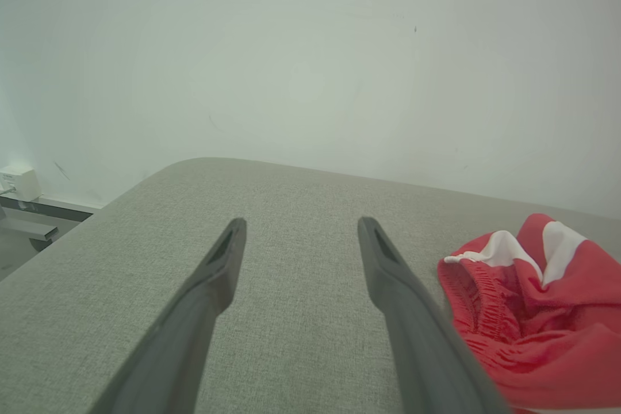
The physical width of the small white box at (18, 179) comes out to 10 centimetres.
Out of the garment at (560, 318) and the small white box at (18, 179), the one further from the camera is the small white box.
